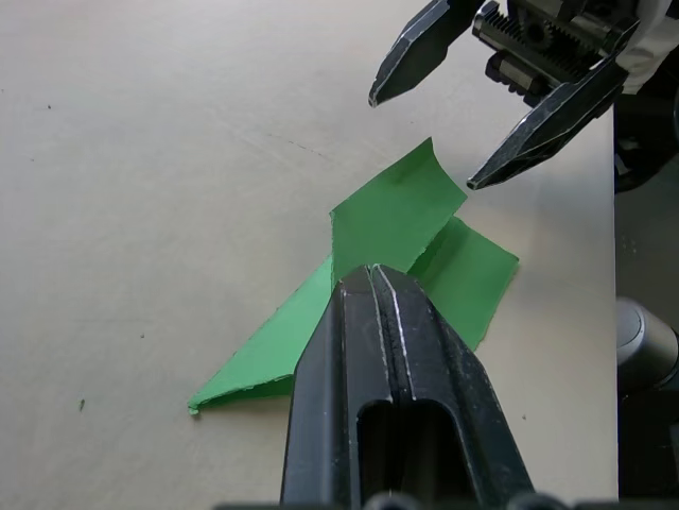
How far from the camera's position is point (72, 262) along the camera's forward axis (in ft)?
0.499

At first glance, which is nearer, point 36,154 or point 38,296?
point 38,296

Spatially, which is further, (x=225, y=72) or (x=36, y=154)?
(x=225, y=72)

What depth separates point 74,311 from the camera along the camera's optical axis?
0.142 meters

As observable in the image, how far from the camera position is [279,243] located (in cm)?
18.2

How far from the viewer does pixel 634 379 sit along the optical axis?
346mm

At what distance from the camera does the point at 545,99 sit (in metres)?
0.163

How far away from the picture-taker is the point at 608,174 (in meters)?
0.264

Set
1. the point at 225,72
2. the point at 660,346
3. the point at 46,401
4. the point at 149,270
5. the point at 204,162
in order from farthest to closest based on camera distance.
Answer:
the point at 660,346 > the point at 225,72 > the point at 204,162 > the point at 149,270 > the point at 46,401

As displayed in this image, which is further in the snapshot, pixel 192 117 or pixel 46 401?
pixel 192 117

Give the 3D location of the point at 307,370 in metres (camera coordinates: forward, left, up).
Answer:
(0.066, 0.005, -0.018)

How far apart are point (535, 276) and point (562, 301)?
1.7 cm

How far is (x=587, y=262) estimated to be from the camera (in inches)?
8.75

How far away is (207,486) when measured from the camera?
0.396ft

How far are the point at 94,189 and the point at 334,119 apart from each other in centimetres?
13.1

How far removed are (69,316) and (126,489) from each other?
0.060 meters

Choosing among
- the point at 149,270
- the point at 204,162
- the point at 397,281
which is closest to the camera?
the point at 397,281

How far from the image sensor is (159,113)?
20.9 cm

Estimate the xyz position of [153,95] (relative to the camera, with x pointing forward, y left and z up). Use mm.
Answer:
(215, 96, 82)

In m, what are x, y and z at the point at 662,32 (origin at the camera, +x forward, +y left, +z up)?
(0.162, -0.126, 0.086)

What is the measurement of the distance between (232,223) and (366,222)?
0.063 meters

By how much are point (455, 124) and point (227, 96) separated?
13.9 cm

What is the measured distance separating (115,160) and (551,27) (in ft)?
0.633
